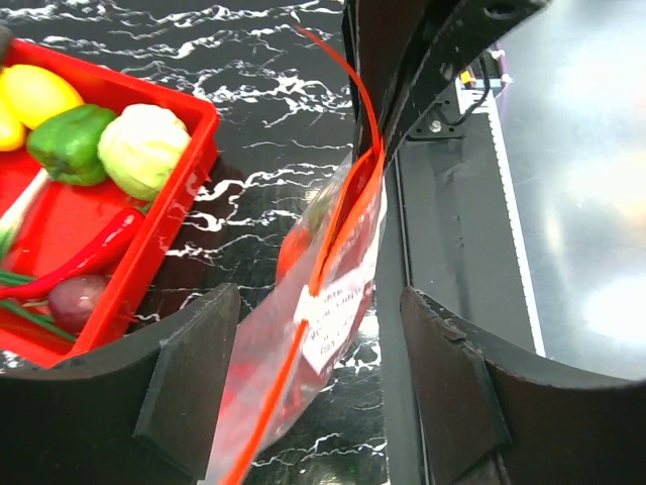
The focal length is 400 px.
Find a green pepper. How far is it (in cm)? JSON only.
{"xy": [69, 141], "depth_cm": 40.2}
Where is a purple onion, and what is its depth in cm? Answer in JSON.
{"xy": [76, 298], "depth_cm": 36.3}
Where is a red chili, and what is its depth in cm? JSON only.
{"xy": [96, 253], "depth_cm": 40.2}
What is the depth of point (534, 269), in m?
0.429
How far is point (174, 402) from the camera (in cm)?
8.7
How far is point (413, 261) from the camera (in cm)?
43.5
